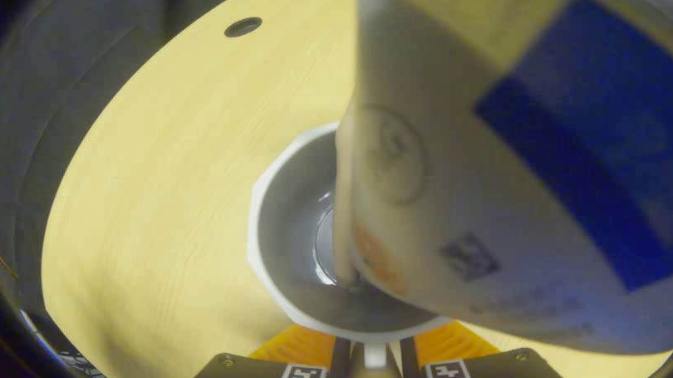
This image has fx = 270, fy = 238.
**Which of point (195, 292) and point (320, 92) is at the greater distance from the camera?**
point (320, 92)

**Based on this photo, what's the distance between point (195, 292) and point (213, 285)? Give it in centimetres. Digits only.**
2.1

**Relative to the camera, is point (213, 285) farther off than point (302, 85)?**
no

